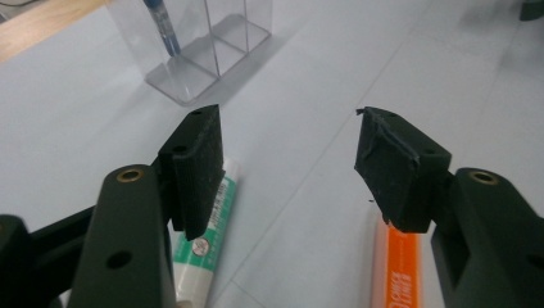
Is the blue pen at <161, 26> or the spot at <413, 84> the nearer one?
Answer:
blue pen at <161, 26>
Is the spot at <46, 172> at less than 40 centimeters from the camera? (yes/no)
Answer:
yes
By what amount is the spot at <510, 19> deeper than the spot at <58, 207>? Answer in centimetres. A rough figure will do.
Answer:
12
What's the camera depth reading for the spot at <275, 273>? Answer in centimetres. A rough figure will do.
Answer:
17
